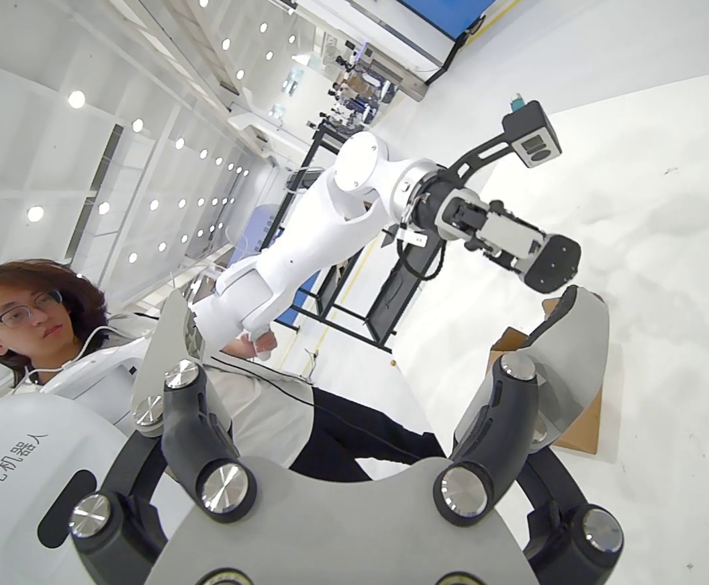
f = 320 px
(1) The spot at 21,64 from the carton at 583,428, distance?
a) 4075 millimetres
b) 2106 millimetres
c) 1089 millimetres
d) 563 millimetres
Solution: a
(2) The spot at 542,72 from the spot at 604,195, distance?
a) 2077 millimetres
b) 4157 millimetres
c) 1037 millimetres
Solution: a
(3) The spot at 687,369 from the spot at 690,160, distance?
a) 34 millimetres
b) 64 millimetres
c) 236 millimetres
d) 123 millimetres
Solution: c
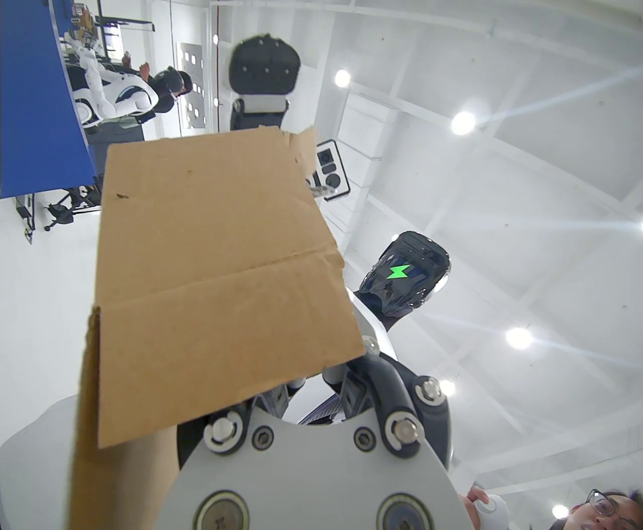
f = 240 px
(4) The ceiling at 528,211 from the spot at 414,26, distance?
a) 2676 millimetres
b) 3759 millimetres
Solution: b
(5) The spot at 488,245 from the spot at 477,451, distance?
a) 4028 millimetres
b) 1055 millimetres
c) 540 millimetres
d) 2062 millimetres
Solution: a
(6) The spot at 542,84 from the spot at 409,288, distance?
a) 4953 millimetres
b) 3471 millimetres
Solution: a
